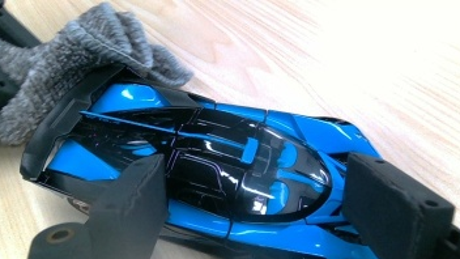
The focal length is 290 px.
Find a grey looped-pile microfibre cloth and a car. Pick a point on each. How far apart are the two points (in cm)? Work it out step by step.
Grey looped-pile microfibre cloth: at (102, 39), depth ≈ 13.8 cm
Car: at (255, 160), depth ≈ 10.4 cm
Offset in the image plane ≈ 9.2 cm
Depth offset = 13.8 − 10.4 = 3.4 cm
Total distance = √(offset in the image plane² + depth offset²) = √(9.2² + 3.4²) = 9.8 cm
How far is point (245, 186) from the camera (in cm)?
10.1
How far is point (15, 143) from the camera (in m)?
0.142
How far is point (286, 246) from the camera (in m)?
0.093
